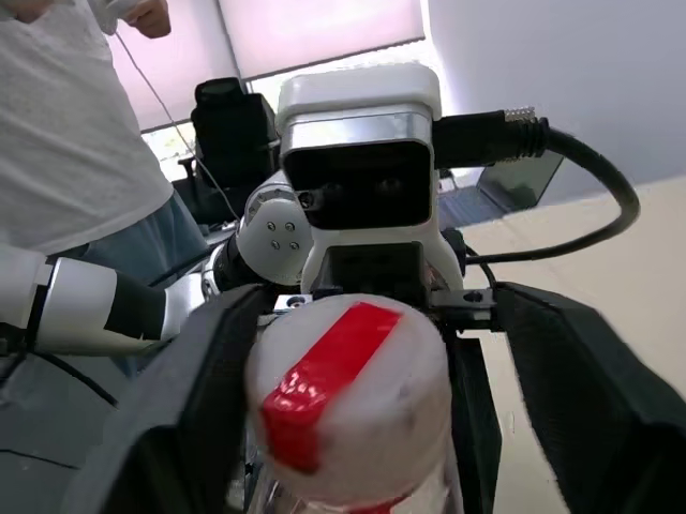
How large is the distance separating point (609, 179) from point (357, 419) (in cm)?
11.5

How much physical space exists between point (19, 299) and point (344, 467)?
28.8 cm

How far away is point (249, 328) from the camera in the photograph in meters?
0.089

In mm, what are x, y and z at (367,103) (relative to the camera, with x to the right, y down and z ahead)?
(8, -40, 110)

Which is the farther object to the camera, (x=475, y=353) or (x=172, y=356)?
(x=475, y=353)

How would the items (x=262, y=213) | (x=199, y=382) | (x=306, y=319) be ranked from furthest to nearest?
(x=262, y=213)
(x=306, y=319)
(x=199, y=382)

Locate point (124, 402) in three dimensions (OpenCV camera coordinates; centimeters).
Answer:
(-3.1, 2.1, 6.2)

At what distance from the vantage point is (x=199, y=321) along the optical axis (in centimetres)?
7.9

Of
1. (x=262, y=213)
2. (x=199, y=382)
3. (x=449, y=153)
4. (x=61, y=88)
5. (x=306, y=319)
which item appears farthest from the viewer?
(x=61, y=88)

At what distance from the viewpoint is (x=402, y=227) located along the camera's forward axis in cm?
14.3

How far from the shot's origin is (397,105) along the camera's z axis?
0.359ft

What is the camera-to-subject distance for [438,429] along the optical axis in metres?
0.078

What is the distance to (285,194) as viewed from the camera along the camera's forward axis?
9.19 inches

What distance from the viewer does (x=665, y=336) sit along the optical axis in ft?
1.356

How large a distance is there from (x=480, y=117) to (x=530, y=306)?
56mm

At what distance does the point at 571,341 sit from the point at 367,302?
0.039 metres

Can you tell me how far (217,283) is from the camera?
0.303m

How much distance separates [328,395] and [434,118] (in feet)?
0.256

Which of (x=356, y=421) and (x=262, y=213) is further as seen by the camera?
(x=262, y=213)

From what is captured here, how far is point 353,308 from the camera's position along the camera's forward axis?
8.8 centimetres

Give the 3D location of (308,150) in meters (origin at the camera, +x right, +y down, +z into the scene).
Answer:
(-0.007, -0.028, 0.109)

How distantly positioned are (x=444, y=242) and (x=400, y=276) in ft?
0.099

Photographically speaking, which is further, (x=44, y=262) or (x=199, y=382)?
(x=44, y=262)
